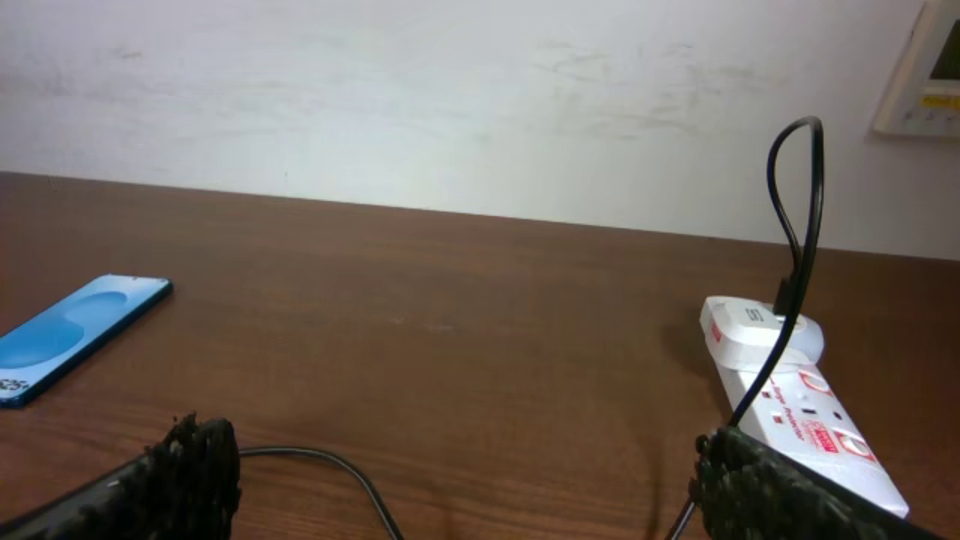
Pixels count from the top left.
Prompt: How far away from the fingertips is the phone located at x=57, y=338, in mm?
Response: 428 mm

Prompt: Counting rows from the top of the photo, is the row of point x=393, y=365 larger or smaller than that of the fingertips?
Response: smaller

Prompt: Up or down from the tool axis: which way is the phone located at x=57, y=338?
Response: down

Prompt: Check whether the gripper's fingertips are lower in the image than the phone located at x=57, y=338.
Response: yes

